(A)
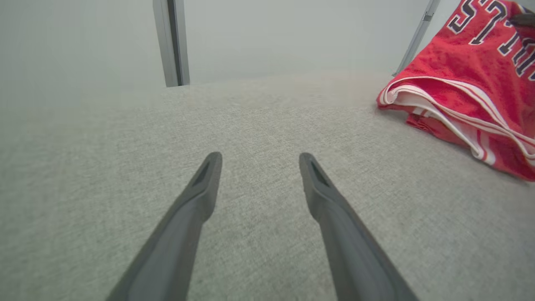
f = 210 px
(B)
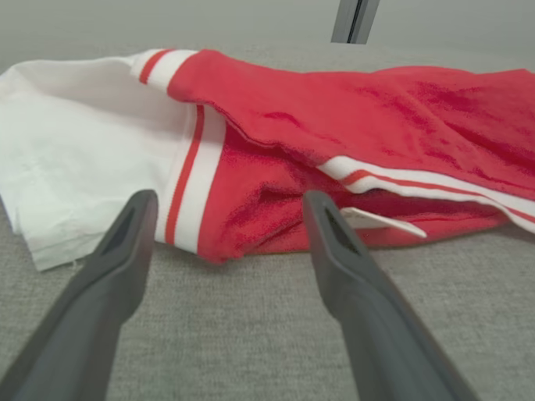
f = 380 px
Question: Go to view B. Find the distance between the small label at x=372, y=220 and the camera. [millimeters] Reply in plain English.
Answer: The distance from the camera to the small label at x=372, y=220 is 154 millimetres.

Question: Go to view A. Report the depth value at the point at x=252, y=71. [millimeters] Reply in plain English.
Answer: Seen from the camera, the point at x=252, y=71 lies at a depth of 650 millimetres.

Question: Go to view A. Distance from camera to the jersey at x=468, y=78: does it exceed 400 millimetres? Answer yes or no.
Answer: no

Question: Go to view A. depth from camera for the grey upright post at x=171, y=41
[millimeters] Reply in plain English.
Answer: By my estimate, the grey upright post at x=171, y=41 is 497 millimetres from the camera.

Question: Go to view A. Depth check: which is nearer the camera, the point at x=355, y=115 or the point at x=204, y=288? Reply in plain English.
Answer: Of the point at x=355, y=115 and the point at x=204, y=288, nearest the camera position is the point at x=204, y=288.

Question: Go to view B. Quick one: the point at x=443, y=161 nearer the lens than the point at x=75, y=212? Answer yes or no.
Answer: no

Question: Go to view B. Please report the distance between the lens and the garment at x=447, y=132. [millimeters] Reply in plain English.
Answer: The garment at x=447, y=132 sits 182 millimetres from the camera.

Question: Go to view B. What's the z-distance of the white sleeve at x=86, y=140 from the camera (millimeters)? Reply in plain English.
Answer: The white sleeve at x=86, y=140 has a depth from the camera of 149 millimetres.

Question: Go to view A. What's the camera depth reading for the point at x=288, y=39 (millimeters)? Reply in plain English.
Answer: Looking through the camera, the point at x=288, y=39 is about 645 millimetres away.

